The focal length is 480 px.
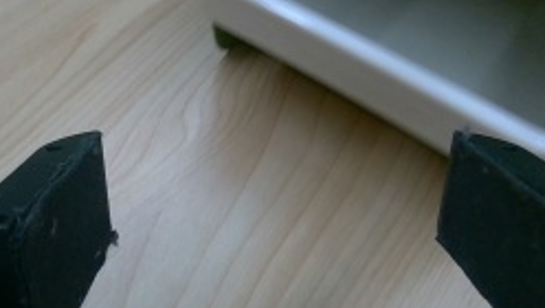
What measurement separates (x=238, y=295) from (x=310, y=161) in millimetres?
62

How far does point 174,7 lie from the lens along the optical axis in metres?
0.24

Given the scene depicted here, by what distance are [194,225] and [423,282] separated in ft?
0.27

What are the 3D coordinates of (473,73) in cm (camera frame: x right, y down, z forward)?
(9.0, -3.6, 22.1)

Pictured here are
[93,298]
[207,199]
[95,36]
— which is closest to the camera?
[93,298]

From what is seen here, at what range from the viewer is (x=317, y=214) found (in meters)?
0.18

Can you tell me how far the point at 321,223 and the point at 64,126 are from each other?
11.3cm

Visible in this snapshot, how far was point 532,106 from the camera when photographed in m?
0.21

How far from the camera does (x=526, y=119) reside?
207 mm

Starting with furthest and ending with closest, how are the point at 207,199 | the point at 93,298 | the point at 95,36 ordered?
the point at 95,36 > the point at 207,199 > the point at 93,298

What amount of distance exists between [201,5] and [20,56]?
3.54 inches

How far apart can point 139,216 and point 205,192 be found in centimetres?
2.6

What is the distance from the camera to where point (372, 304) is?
16.2 cm

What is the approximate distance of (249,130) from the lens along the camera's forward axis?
0.657 feet

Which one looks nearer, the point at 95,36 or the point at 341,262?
the point at 341,262

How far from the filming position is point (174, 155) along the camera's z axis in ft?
0.63

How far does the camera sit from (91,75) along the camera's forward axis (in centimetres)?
21.2

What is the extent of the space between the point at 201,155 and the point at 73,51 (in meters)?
0.09

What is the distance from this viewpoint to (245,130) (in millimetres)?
200

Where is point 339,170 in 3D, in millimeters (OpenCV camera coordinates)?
(26, 7, 192)

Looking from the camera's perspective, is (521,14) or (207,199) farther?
(521,14)

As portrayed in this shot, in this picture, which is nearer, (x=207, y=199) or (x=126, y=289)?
(x=126, y=289)

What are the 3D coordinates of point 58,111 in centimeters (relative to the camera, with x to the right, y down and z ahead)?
(-9.2, -1.8, 20.0)
